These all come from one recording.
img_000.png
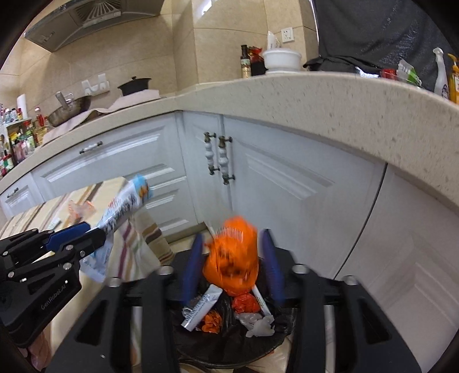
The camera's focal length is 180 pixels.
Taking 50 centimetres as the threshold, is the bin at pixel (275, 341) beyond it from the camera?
nope

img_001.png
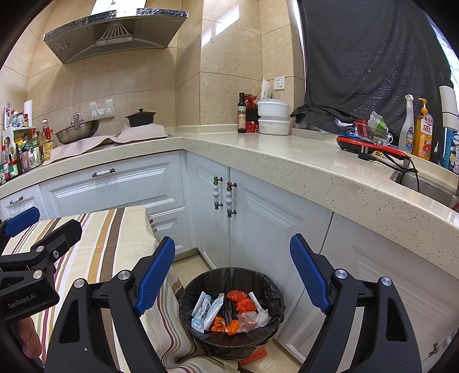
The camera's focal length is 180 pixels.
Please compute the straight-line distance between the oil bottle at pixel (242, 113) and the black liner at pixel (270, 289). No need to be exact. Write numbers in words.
eighty-five centimetres

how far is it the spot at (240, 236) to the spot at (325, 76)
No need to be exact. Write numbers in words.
ninety-three centimetres

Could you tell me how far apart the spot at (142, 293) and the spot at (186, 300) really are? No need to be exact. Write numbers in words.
forty-four centimetres

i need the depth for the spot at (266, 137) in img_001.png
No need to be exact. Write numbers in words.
sixty-nine centimetres

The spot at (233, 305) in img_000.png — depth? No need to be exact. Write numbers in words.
thirty-three centimetres

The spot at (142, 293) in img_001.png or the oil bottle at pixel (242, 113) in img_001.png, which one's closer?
the spot at (142, 293) in img_001.png

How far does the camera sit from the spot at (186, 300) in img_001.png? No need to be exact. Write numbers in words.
forty-one centimetres

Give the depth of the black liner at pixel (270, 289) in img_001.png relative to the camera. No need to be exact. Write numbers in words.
forty-three centimetres

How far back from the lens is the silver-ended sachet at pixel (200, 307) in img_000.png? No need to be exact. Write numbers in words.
thirty-three centimetres

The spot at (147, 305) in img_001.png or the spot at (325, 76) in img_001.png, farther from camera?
the spot at (325, 76) in img_001.png

